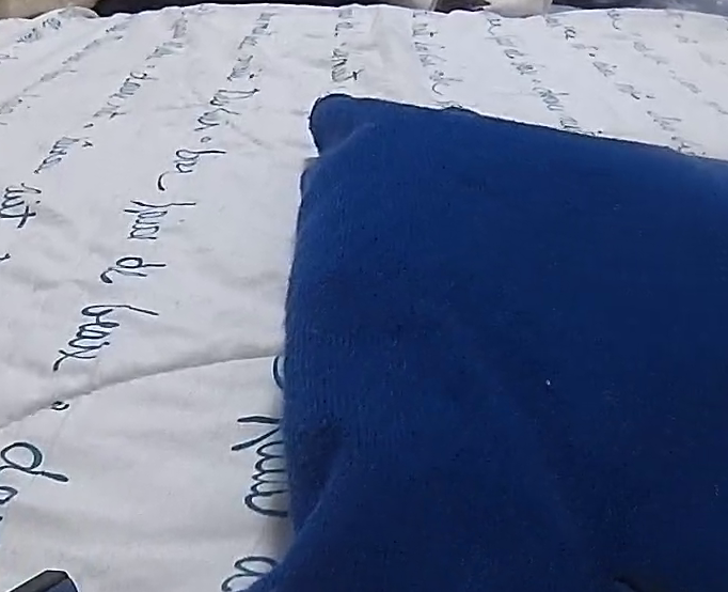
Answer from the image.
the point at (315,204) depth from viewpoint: 22.7 cm
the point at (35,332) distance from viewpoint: 23.3 cm
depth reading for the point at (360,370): 15.8 cm
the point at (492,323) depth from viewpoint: 17.6 cm
